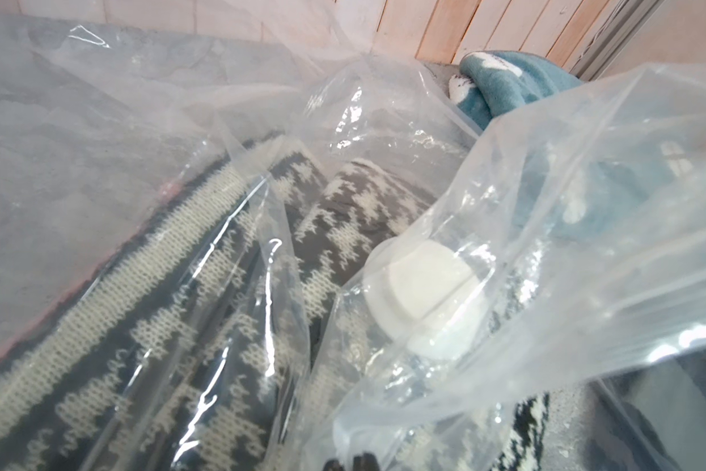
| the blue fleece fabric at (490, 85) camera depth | 37.3cm |
